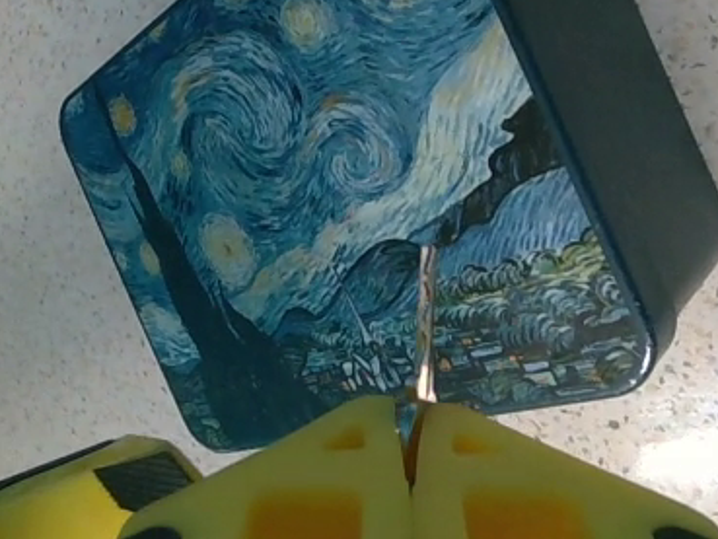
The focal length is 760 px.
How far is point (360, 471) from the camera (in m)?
0.07
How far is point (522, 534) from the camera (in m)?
0.07
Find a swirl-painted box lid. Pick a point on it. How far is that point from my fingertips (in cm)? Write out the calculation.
Where the fingertips would meet: pixel (415, 444), depth ≈ 9.3 cm
Swirl-painted box lid: pixel (421, 65), depth ≈ 16.6 cm
Forward = object depth − fingertip depth = 16.6 − 9.3 = 7.3 cm
Right of the fingertips ≈ 0.2 cm
Down from the fingertips ≈ -5.6 cm
Straight-line distance = √(forward² + right² + down²) = √(7.3² + 0.2² + (-5.6)²) = 9.2 cm
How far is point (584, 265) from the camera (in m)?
0.15
